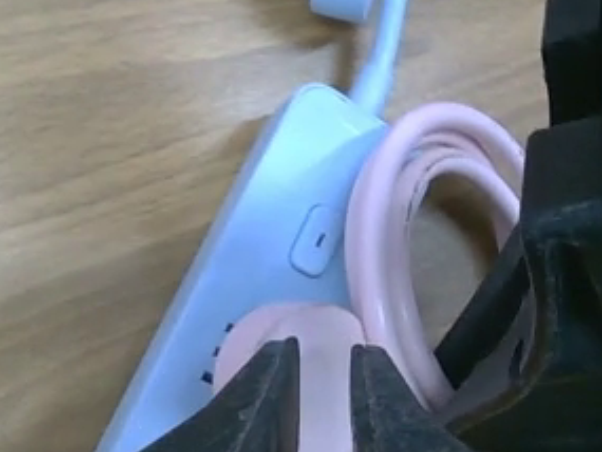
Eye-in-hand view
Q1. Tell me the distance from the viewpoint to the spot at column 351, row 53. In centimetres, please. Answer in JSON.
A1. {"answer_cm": 24.8}

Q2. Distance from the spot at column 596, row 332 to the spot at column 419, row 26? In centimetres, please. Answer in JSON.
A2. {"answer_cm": 15.6}

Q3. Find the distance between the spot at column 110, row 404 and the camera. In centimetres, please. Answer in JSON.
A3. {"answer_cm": 21.3}

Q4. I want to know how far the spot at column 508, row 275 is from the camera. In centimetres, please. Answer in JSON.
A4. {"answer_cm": 16.7}

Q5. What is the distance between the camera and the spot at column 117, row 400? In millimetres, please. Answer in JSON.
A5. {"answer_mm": 213}

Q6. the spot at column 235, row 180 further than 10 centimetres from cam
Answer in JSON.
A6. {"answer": true}

